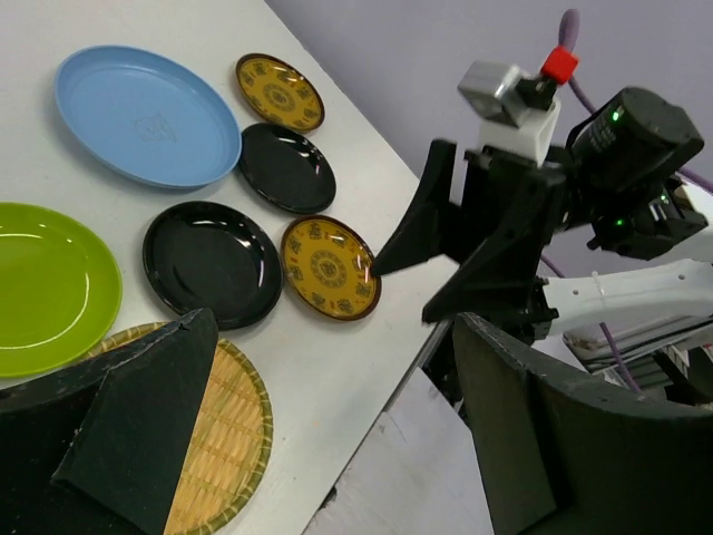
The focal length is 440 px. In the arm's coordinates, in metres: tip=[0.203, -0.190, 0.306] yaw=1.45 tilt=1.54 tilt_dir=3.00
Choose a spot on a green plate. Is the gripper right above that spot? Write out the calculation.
Green plate: at (60, 279)
Where the gripper would land: (133, 475)
Error right in the image ≈ -0.104 m
Error up in the image ≈ 0.140 m
Image right, in the arm's axes = (cos(yaw), sin(yaw)) = (cos(1.45), sin(1.45)) = (0.121, 0.993)
Image up, in the arm's axes = (-sin(yaw), cos(yaw)) = (-0.993, 0.121)
Move = error right * image right + error up * image up = -0.104 * (0.121, 0.993) + 0.140 * (-0.993, 0.121) = (-0.152, -0.086) m
Target = tip + move = (0.203, -0.190) + (-0.152, -0.086) = (0.051, -0.276) m
Length of the move = sqrt((-0.152)^2 + (-0.086)^2) = 0.175 m
Lined up (within 0.02 m)? 0.175 >= 0.02, so no
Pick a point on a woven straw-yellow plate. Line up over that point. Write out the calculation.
Woven straw-yellow plate: at (231, 440)
Where the gripper would land: (133, 475)
Error right in the image ≈ 0.069 m
Error up in the image ≈ 0.036 m
Image right, in the arm's axes = (cos(yaw), sin(yaw)) = (cos(1.45), sin(1.45)) = (0.121, 0.993)
Image up, in the arm's axes = (-sin(yaw), cos(yaw)) = (-0.993, 0.121)
Move = error right * image right + error up * image up = 0.069 * (0.121, 0.993) + 0.036 * (-0.993, 0.121) = (-0.027, 0.073) m
Target = tip + move = (0.203, -0.190) + (-0.027, 0.073) = (0.176, -0.117) m
Length of the move = sqrt((-0.027)^2 + 0.073^2) = 0.078 m
Lined up before moving (within 0.02 m)? 0.078 >= 0.02, so no
